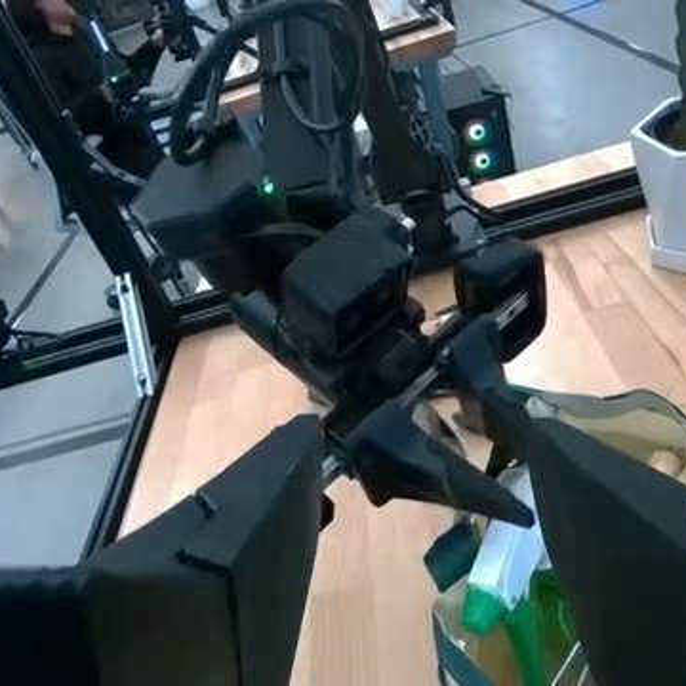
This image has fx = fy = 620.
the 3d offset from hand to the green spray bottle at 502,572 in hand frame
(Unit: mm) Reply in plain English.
The hand-frame displacement from the fingertips to the green spray bottle at 502,572 is 42 millimeters to the right, 124 millimeters down and 108 millimeters forward.
